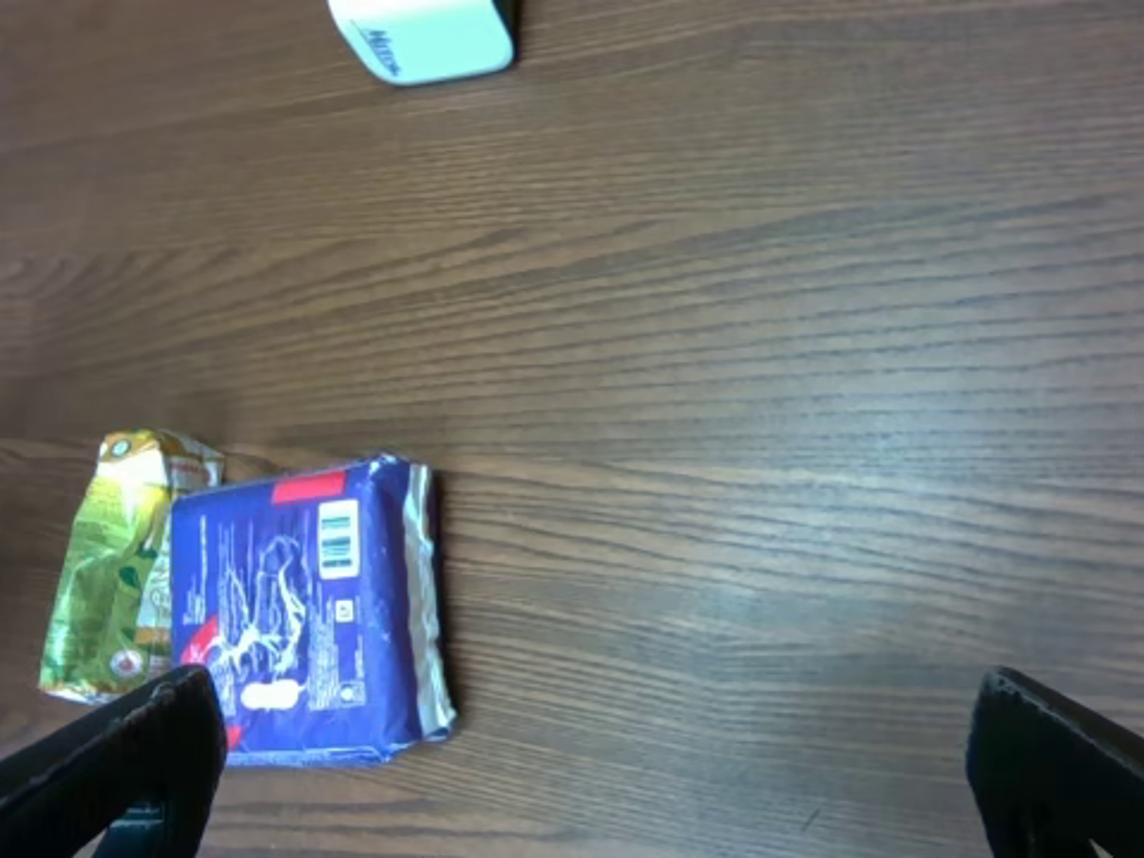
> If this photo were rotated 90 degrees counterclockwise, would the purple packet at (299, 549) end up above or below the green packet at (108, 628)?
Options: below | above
above
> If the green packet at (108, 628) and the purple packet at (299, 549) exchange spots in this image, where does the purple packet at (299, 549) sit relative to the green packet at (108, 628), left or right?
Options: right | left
left
